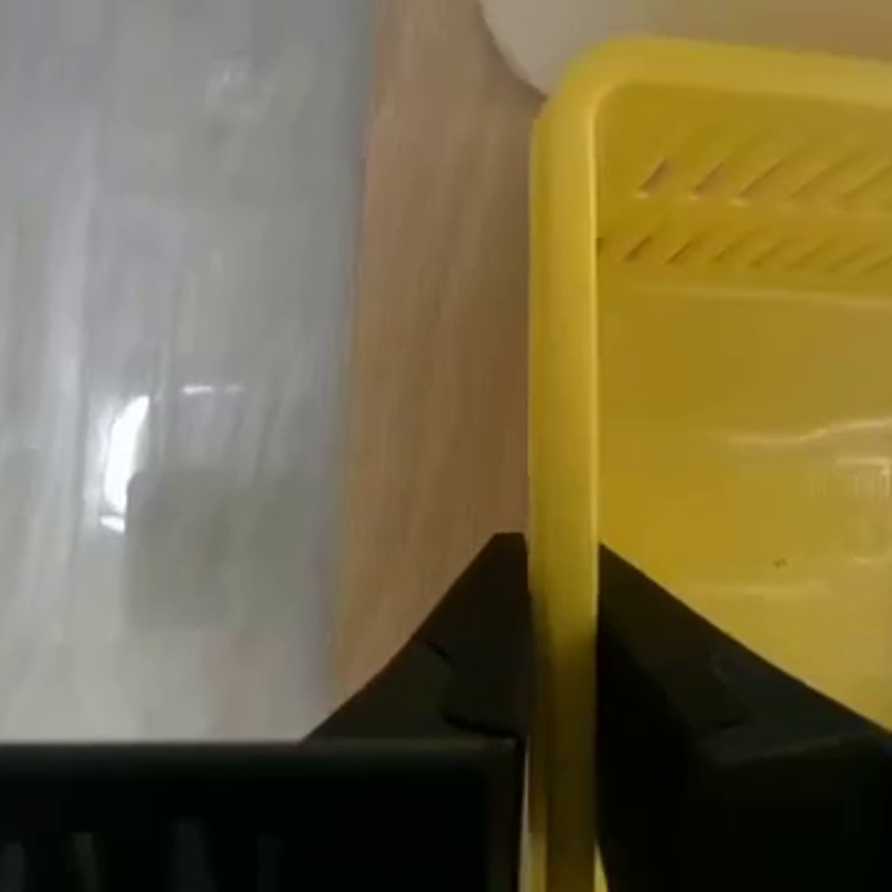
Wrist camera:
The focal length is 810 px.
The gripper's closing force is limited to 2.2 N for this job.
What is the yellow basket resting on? The yellow basket is on a wood-look surface.
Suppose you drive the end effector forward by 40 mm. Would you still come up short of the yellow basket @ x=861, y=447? yes
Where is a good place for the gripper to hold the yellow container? By its rim
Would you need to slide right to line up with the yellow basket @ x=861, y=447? yes
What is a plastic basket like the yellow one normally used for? Holding and storing small items
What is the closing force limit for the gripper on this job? The closing force limit is 2.2 N.
